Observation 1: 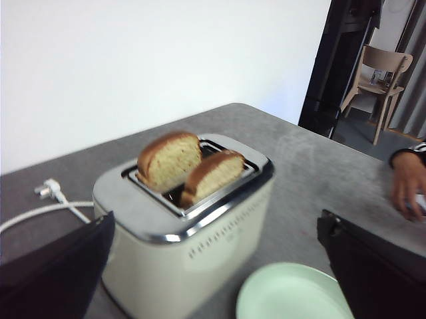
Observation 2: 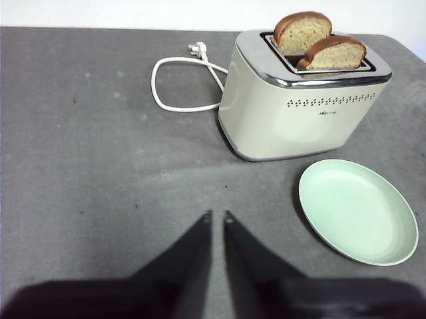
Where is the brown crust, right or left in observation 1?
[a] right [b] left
[b]
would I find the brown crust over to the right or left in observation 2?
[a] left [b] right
[b]
